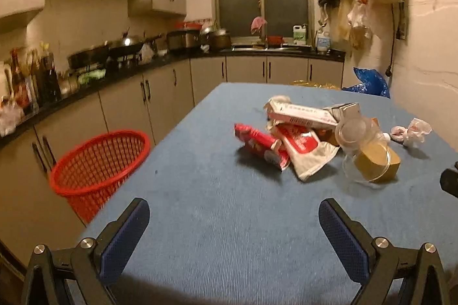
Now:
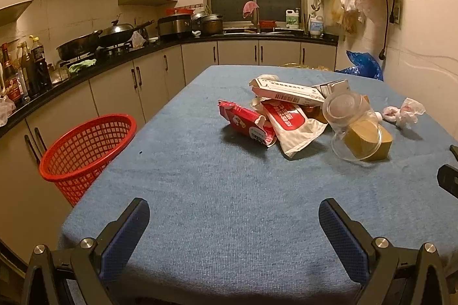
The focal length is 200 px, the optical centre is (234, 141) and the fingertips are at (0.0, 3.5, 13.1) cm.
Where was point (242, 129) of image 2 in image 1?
[257, 152]
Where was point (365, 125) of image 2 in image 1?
[375, 148]
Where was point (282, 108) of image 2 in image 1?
[296, 131]
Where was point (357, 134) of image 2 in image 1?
[367, 157]
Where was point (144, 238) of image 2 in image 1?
[162, 256]
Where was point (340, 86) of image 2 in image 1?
[351, 109]
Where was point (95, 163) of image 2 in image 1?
[108, 180]
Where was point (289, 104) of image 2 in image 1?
[302, 127]
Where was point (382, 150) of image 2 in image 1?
[390, 171]
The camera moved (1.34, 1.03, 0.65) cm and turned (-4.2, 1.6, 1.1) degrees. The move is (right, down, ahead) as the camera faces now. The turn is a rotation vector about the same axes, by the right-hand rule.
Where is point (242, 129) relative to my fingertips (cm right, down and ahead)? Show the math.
In image 1: (257, 152)
Lens distortion: small
Corrected for the turn = (257, 152) rotated by (4.2, -1.6, -1.1) degrees = (251, 137)
Parallax in x = 251 - 242 = 9 px, too small to triangulate
Depth by eye ≈ 26.8 cm
Right of the camera = (x - centre x) × depth / focal length = (242 - 234) × 26.8 / 200 = 1.1 cm
Down from the camera = (y - centre y) × depth / focal length = (129 - 141) × 26.8 / 200 = -1.6 cm
From the fingertips = (right, down, depth) - fingertips = (1.1, -1.6, 26.8) - (0.0, 3.5, 13.1) = (1.1, -5.1, 13.7) cm
Between the fingers? no
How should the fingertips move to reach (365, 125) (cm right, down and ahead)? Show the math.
In image 1: (375, 148)
Lens distortion: too large to triangulate
Depth by eye ≈ 23.8 cm
Right of the camera ≈ 18.5 cm
Down from the camera ≈ -2.2 cm
From the fingertips = (right, down, depth) - fingertips = (18.5, -2.2, 23.8) - (0.0, 3.5, 13.1) = (18.5, -5.7, 10.7) cm
Between the fingers? no
